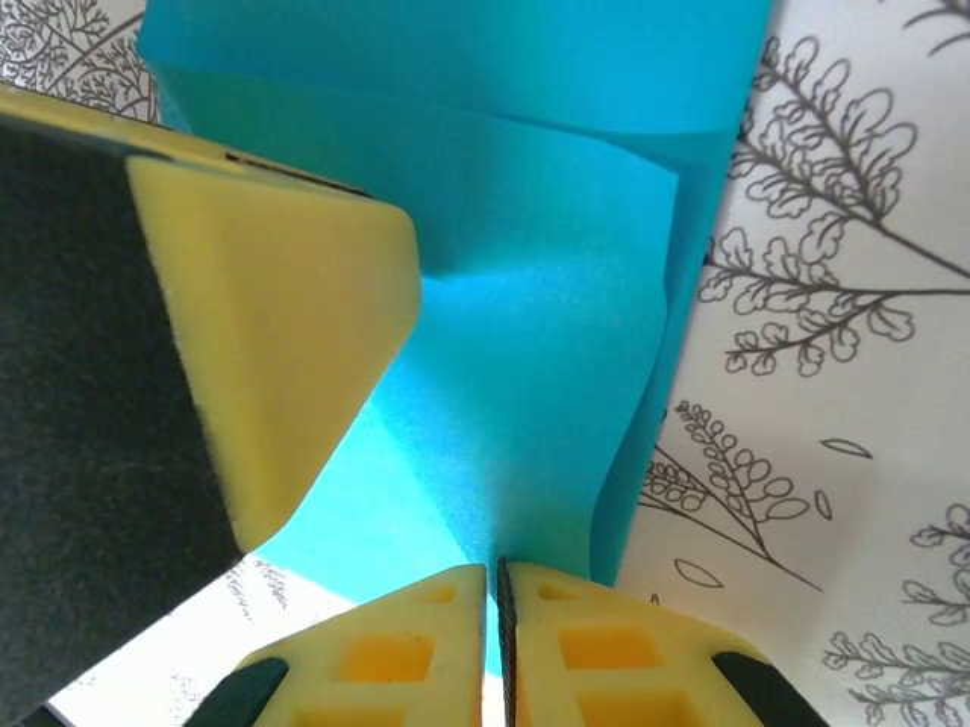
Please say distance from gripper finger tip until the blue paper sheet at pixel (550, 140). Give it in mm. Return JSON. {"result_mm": 67}
